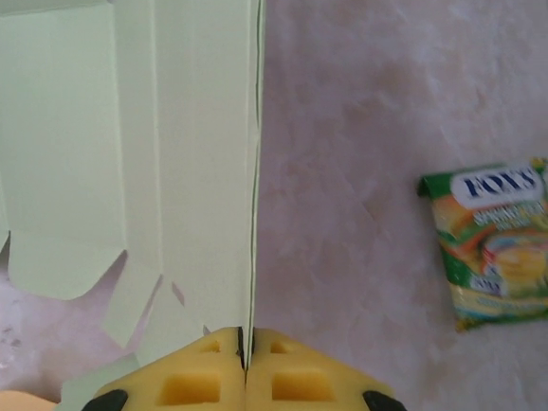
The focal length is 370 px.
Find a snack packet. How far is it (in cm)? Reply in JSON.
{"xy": [489, 209], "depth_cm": 33.2}
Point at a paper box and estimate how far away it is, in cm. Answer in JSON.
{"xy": [102, 97], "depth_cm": 21.9}
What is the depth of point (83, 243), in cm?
24.1
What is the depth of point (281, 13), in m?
0.348
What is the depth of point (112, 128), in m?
0.222
